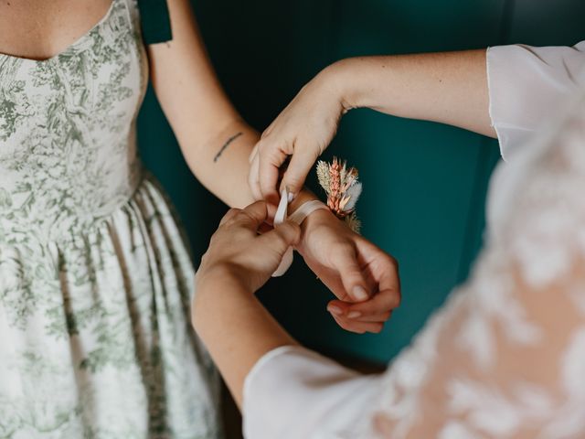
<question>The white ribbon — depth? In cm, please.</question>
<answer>About 96.9 cm.</answer>
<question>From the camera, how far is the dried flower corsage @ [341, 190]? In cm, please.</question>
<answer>About 95.5 cm.</answer>
